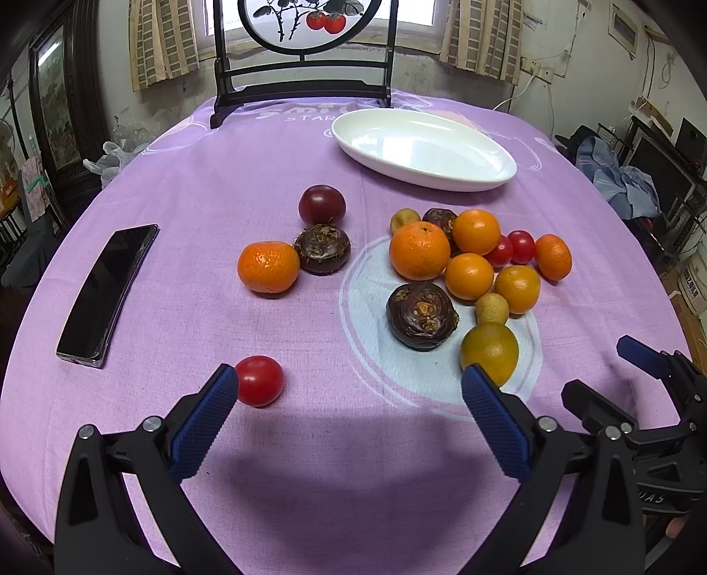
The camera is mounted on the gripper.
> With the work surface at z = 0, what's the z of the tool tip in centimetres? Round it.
The drop is 3 cm.
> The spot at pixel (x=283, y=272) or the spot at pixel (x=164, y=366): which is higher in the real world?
The spot at pixel (x=283, y=272) is higher.
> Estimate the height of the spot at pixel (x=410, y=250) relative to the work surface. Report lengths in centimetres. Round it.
Its height is 3 cm.
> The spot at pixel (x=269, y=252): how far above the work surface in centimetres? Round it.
It's 3 cm up.
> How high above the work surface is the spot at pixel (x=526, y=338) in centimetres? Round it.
Its height is 0 cm.
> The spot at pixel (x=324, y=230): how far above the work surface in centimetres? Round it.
Its height is 2 cm.
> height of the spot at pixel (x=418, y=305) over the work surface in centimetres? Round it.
Its height is 2 cm.
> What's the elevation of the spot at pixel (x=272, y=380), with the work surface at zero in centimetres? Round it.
It's 2 cm up.
